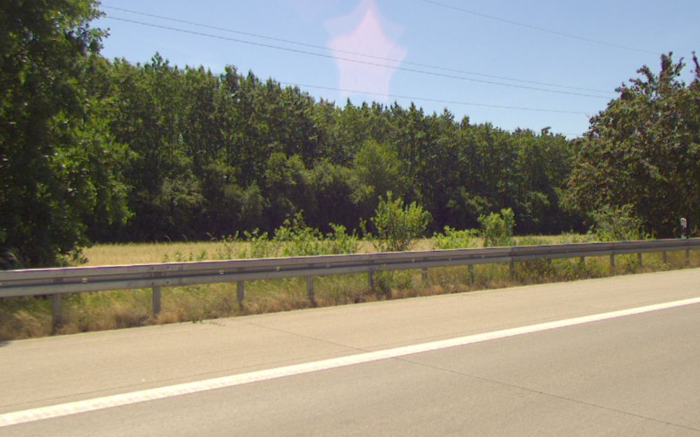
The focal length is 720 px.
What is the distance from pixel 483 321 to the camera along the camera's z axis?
9.22m

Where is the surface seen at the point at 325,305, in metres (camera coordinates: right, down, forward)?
(-0.36, 1.25, 10.71)

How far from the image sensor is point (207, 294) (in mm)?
10745

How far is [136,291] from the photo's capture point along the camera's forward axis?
10246mm

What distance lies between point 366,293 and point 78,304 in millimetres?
4541

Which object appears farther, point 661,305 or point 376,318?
point 661,305

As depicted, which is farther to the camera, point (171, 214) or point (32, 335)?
point (171, 214)

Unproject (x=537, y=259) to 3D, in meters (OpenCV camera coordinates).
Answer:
(4.16, 0.89, 15.92)

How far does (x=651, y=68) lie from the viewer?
30417 millimetres

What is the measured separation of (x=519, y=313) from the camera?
32.8ft

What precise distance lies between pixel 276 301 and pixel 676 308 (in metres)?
5.88

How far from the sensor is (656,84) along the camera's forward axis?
3056 centimetres

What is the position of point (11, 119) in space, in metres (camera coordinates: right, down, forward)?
(-6.58, -1.85, 13.82)

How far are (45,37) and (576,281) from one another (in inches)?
425

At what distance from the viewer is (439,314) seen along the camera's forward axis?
32.3 ft

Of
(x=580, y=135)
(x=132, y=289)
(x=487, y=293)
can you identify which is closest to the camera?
(x=132, y=289)

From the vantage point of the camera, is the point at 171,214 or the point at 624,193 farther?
the point at 171,214

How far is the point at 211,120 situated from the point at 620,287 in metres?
70.4

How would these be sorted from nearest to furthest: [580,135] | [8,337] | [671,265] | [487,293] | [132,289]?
1. [8,337]
2. [132,289]
3. [487,293]
4. [671,265]
5. [580,135]

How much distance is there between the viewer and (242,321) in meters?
9.12

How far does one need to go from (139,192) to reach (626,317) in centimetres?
6443

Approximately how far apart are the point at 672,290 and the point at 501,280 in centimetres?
302

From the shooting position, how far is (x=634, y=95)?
3123 cm
